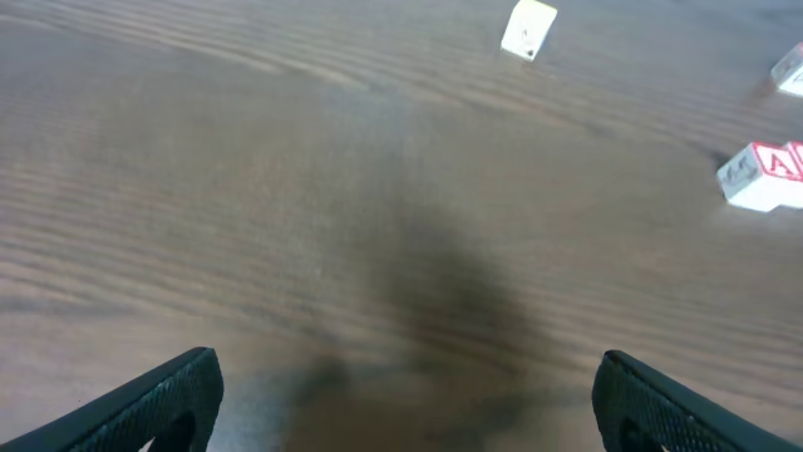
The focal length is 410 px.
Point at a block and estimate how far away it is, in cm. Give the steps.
Pixel: (528, 18)
Edge pixels: (510, 19), (545, 36)
Span in pixels = √((545 - 510)² + (36 - 19)²) = 39 px
Real span ≈ 3.0 cm
Depth = focal length · real span / span in pixels = 410 · 3.0 / 39 = 31.5 cm
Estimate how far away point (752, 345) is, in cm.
21.9
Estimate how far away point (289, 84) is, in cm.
27.5
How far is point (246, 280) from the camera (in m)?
0.20
